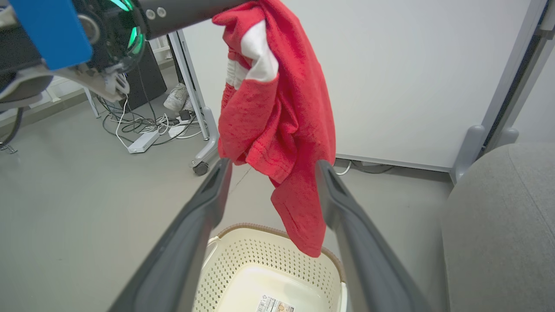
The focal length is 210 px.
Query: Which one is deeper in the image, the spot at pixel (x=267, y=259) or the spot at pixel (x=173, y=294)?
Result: The spot at pixel (x=267, y=259) is farther.
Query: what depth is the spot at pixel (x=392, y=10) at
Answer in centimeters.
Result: Somewhere near 50.1cm.
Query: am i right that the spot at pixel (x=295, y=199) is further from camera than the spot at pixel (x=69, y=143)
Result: Nope.
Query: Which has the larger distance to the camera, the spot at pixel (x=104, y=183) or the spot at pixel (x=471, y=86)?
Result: Farther: the spot at pixel (x=104, y=183)
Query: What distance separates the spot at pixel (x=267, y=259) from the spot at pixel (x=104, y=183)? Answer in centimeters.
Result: 88.7cm
